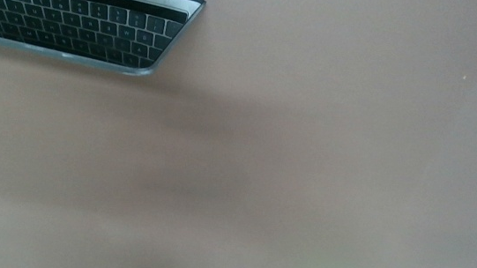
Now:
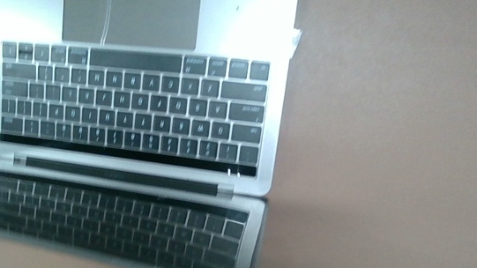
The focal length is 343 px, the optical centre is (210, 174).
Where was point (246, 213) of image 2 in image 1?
[184, 13]
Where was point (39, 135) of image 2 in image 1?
out of view
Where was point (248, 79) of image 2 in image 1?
out of view
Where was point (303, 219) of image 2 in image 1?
[239, 28]
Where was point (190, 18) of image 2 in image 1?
out of view
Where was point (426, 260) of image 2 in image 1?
[345, 76]
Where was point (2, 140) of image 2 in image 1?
out of view
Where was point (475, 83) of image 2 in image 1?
out of view
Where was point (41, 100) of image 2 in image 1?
out of view
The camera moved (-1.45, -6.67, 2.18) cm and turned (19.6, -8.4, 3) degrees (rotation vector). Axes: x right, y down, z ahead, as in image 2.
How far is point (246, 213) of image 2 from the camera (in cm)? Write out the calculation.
In image 1: (184, 13)
Lens distortion: small
With the camera's turn undone = (184, 13) rotated by (-19.6, 8.4, -3) degrees = (230, 141)
Parallax in y = 141 − 213 = -72 px
Pixels from centre = 141 − 174 = -33 px
Depth = (focal length × move down − pixels from centre × move ahead) ÷ parallax = (343 × (-6.67) − (-33) × 2.18) ÷ (-72) = (-2287.81 − (-71.94)) ÷ (-72) = -2215.87 ÷ (-72) = 30.8 cm
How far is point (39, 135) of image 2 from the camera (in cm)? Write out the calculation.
In image 1: out of view, so can't triangulate
Depth by eye ≈ 35.0 cm
